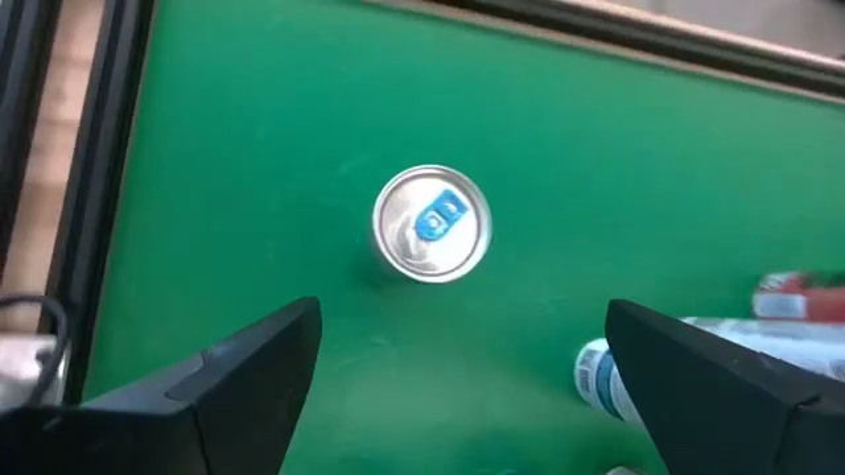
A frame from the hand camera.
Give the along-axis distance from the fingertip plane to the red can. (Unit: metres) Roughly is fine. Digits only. 0.21
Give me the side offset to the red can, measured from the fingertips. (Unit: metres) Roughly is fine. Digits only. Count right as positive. 0.29
